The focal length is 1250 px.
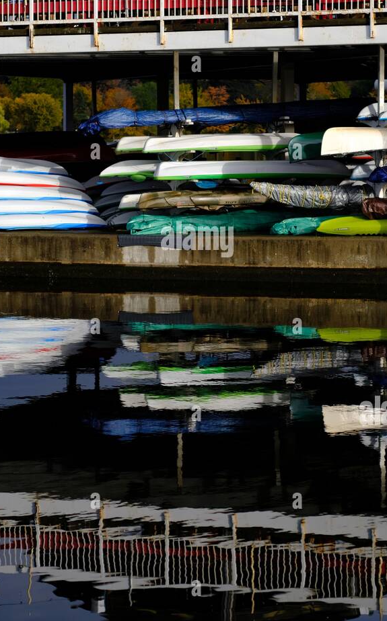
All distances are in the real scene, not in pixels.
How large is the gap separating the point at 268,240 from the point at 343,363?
25.2 feet

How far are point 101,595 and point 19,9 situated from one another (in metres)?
17.8

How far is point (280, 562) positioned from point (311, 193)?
1558 centimetres

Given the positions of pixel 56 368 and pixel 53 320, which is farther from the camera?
pixel 53 320

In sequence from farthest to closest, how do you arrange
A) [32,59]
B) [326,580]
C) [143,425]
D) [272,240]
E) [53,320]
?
[32,59] > [272,240] > [53,320] > [143,425] > [326,580]

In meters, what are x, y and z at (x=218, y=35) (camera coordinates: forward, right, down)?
(22.09, 0.44, -4.90)

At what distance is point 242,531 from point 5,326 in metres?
9.50

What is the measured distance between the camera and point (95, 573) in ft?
22.5

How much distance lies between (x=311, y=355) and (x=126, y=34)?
10.4 meters

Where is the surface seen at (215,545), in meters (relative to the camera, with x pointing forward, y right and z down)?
(7.15, 0.13, 1.34)

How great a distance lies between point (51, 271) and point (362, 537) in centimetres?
1534

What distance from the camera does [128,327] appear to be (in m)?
16.3

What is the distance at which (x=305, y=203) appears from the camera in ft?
72.3

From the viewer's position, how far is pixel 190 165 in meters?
22.8

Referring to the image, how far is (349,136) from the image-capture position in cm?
2108

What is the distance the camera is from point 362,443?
969 cm

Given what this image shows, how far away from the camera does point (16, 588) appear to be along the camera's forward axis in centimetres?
660

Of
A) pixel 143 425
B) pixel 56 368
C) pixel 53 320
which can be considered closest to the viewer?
pixel 143 425

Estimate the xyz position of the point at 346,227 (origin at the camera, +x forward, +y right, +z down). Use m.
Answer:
(21.07, 2.59, -1.41)

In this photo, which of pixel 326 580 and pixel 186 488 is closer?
pixel 326 580

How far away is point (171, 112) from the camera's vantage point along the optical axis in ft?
78.3

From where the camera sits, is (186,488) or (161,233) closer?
(186,488)

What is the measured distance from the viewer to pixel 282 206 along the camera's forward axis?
2321 cm
